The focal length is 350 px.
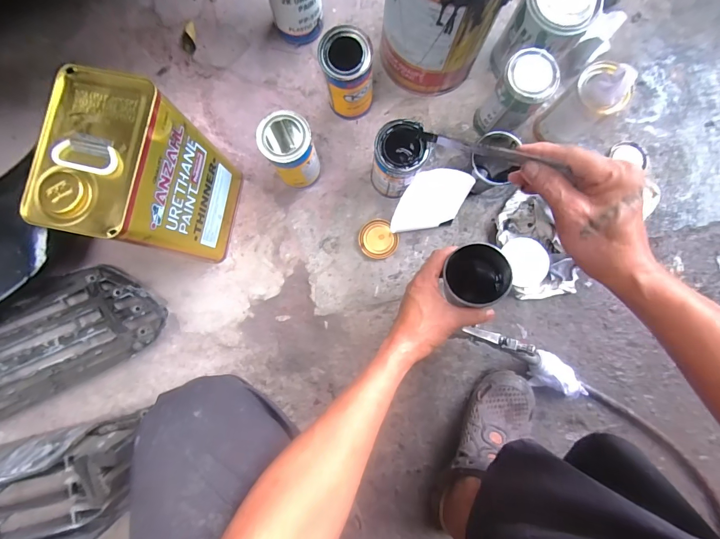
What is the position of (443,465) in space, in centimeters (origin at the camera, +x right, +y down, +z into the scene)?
(13.8, 32.3, 57.1)

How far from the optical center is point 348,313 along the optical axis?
0.579m

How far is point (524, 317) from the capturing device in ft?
1.906

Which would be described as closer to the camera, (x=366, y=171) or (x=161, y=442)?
(x=161, y=442)

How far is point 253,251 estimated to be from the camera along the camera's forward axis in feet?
1.921

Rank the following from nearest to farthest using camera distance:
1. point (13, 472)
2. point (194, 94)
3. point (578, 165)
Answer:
point (578, 165) < point (13, 472) < point (194, 94)

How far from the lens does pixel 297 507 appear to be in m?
0.282

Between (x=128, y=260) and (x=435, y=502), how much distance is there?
655mm

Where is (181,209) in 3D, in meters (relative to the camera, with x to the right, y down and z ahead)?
(-0.221, -0.075, 0.430)

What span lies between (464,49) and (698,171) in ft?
1.511

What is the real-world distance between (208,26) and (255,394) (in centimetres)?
62.2

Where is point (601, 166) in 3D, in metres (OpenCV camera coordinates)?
(0.195, -0.083, 0.281)

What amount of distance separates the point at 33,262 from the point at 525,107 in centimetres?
75.0

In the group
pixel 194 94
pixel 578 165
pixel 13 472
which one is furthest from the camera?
pixel 194 94

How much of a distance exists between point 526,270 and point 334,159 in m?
0.369

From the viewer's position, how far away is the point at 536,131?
0.587m

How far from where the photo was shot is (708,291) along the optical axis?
59.4 centimetres

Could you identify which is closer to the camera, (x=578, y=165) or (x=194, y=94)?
(x=578, y=165)

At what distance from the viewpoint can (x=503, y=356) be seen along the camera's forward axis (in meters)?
0.586

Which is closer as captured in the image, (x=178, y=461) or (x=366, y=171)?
(x=178, y=461)

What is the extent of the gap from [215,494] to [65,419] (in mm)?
436

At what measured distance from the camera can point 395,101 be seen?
1.962ft

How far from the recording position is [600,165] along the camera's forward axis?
28.1cm
